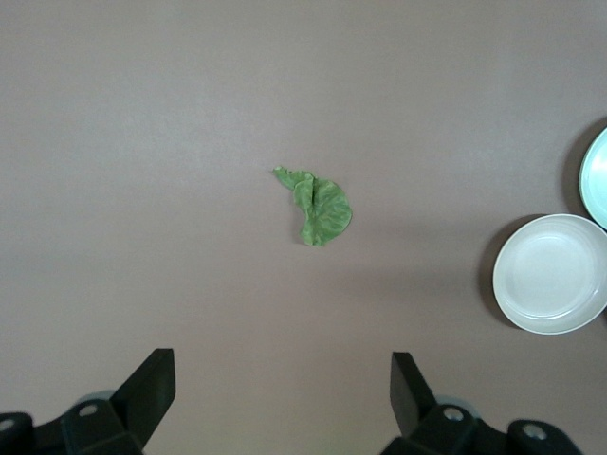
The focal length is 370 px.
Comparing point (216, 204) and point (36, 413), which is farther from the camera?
point (36, 413)

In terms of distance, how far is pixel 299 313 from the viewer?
623 millimetres

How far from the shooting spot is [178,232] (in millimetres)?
603

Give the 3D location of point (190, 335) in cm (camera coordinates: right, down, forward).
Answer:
(-20.0, 17.8, 63.1)

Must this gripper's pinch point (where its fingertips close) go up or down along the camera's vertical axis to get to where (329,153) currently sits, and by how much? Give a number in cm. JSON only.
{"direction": "up", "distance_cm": 18.6}

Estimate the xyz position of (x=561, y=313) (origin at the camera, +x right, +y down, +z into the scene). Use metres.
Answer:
(0.425, 0.136, 0.608)

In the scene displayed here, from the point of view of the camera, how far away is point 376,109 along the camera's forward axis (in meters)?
0.57

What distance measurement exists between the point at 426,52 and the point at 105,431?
24.04 inches

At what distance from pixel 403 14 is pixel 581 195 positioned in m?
0.39

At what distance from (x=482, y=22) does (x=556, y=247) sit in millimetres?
373

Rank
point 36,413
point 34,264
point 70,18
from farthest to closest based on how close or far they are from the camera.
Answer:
1. point 36,413
2. point 34,264
3. point 70,18

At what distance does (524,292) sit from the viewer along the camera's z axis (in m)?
0.60

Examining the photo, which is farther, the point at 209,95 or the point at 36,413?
the point at 36,413

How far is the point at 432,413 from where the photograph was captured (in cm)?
11.0

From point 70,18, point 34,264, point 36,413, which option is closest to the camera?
point 70,18

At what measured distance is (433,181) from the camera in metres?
0.59

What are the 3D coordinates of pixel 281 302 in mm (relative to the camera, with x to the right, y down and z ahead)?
(-43, 120, 620)

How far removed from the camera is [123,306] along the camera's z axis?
624 mm

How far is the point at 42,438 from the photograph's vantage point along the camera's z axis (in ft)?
0.34

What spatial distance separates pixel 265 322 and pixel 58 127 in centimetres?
45.8

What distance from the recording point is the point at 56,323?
0.63m

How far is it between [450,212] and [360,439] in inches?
17.00

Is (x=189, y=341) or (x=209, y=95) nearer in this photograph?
(x=209, y=95)

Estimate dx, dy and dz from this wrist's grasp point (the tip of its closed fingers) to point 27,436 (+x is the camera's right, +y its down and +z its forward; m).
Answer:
(-0.066, -0.006, -0.064)

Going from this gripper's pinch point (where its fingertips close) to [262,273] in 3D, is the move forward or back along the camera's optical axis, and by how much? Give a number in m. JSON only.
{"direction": "forward", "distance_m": 0.449}

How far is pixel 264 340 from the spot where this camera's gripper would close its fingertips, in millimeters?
488

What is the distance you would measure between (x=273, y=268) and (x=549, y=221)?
1.470 feet
